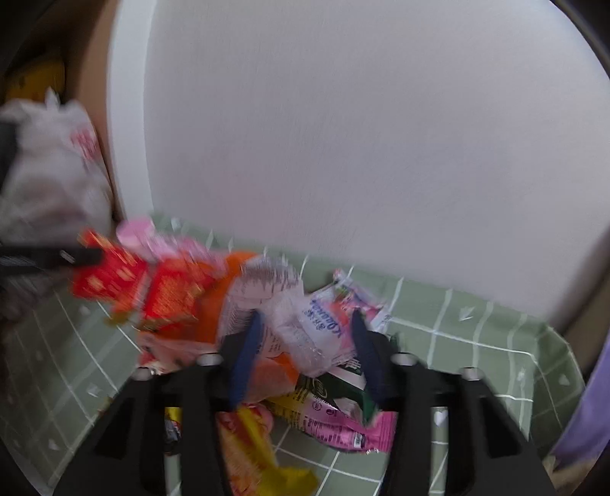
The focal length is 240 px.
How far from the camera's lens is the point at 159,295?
14.4 centimetres

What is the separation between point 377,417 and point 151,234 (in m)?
0.288

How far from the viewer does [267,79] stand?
0.518 ft

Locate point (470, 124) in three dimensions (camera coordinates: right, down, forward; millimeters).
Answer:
(117, -93, 117)

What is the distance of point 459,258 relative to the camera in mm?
176

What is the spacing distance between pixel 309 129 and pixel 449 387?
19.3 centimetres

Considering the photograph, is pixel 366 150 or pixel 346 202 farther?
pixel 346 202

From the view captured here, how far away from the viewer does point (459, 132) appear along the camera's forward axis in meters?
0.125

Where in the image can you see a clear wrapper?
(305, 336)

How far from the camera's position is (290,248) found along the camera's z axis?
9.97 inches

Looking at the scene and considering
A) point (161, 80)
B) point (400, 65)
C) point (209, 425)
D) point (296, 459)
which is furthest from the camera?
point (161, 80)

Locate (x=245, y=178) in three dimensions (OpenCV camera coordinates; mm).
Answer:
(-60, -79, 227)

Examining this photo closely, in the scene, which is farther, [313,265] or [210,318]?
[313,265]

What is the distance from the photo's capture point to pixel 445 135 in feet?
0.430

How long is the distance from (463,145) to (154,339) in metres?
0.251

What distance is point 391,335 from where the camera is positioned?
18.4 centimetres

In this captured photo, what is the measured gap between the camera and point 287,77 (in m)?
0.152

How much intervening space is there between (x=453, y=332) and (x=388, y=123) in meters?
0.182
